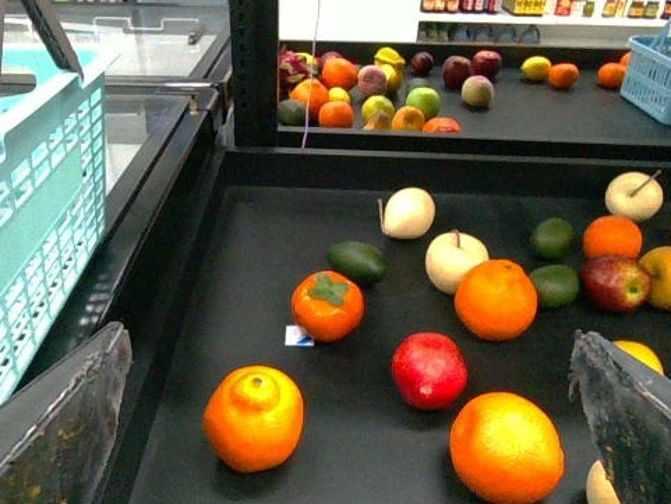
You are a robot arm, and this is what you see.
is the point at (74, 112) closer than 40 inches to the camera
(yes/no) Yes.
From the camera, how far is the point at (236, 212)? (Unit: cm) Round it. Approximately 94 centimeters.
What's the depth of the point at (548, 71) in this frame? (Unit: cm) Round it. Approximately 164 centimeters.
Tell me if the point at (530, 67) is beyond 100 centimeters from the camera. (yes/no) Yes.
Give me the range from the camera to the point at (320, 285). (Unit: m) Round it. Approximately 0.67 meters.
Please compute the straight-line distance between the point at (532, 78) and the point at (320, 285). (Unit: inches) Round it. Approximately 51 inches.
